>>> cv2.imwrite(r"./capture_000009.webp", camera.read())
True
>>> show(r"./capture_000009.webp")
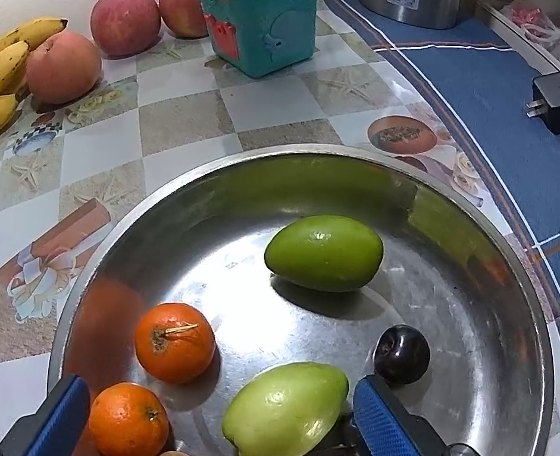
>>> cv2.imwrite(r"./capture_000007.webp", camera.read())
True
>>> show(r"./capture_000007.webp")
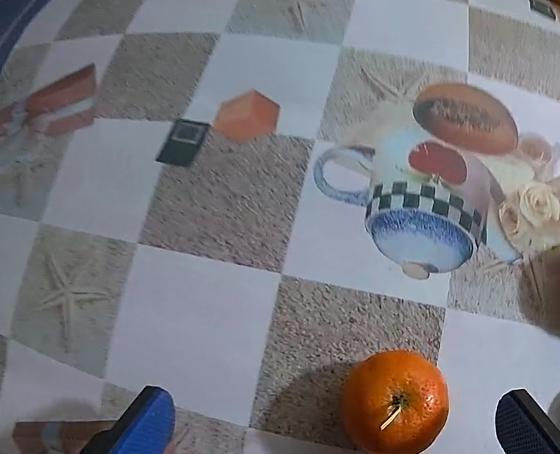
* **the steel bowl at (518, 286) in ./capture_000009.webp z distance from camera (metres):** 0.151
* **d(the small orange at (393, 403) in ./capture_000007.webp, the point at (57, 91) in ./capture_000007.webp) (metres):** 0.246
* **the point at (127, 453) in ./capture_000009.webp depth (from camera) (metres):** 0.117
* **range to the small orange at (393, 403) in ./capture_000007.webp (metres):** 0.104
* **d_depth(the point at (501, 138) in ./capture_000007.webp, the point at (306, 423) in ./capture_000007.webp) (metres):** 0.029
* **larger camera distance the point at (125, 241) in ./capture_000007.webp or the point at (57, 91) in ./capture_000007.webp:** point at (57, 91) in ./capture_000007.webp
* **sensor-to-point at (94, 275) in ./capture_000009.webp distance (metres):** 0.157
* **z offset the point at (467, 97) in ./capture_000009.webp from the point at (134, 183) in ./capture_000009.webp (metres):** 0.052
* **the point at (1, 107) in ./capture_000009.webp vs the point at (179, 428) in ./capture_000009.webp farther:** point at (1, 107) in ./capture_000009.webp
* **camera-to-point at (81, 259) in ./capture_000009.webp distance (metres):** 0.197
